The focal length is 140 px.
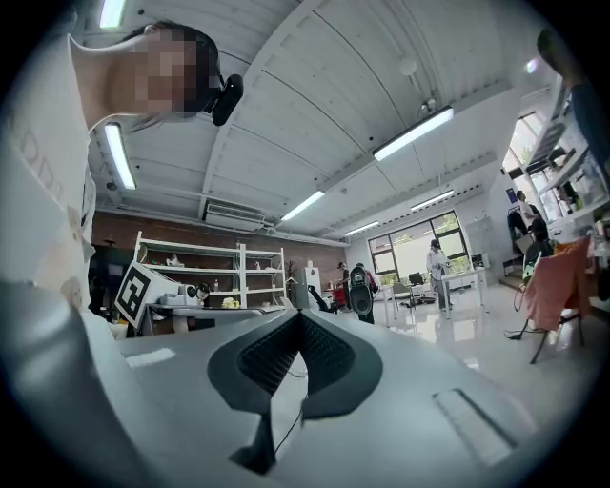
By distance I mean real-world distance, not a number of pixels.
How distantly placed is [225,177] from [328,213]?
9.077ft

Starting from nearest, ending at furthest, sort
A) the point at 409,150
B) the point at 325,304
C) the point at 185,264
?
the point at 409,150
the point at 185,264
the point at 325,304

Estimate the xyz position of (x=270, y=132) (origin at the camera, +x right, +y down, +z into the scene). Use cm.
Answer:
(-42.1, -135.7, 156.7)

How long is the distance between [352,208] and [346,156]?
194.2 cm

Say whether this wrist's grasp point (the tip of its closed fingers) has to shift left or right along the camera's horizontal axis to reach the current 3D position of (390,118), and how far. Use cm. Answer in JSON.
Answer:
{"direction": "right", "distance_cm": 114.7}

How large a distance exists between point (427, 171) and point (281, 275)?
13.696 ft

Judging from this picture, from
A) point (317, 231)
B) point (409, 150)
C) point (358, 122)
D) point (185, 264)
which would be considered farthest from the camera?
point (317, 231)

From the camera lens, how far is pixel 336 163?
221.0 cm

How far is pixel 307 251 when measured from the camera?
501.2cm

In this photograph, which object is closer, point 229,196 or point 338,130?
point 338,130

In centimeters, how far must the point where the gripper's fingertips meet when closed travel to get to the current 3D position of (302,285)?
406.1

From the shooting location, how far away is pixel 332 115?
4.602ft

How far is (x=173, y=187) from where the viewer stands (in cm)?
208.5

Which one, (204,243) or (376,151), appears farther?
(204,243)

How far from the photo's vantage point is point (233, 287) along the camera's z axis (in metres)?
3.071

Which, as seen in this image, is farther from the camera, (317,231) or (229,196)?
(317,231)

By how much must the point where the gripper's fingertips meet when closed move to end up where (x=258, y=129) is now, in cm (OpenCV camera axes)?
(-54.3, -141.8, 137.8)

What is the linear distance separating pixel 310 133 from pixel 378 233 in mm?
4912

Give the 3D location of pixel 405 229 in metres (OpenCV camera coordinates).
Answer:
(3.940, -0.388, 4.858)

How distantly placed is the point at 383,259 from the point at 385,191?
11.019ft

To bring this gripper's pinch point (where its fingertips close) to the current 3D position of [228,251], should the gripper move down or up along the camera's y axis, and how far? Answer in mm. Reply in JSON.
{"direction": "down", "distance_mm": 183}

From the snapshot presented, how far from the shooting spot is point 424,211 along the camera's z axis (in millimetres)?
4095

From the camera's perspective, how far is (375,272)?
551.8 centimetres

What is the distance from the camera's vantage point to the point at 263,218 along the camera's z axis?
10.818ft

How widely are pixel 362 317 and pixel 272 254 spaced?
2.317 m

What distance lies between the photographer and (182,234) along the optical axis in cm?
265.4

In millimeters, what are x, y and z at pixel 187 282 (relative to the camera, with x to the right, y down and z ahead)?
(-2398, 898, 2438)
